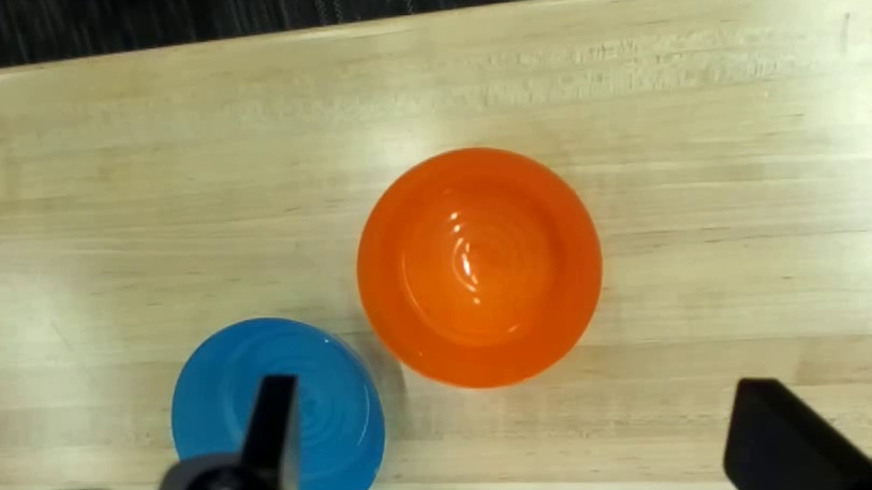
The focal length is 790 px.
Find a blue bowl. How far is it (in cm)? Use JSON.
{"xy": [257, 347], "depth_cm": 45.8}
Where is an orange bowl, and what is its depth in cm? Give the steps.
Location: (482, 260)
Edge pixels: (357, 267), (601, 267)
Size in the image = 601 - 357 = 244 px
Real size ≈ 12.6 cm
Depth = focal length · real size / size in the image = 790 · 12.6 / 244 = 40.8 cm
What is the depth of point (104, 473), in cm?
50.2
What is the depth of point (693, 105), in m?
0.399
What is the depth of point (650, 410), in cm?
43.3
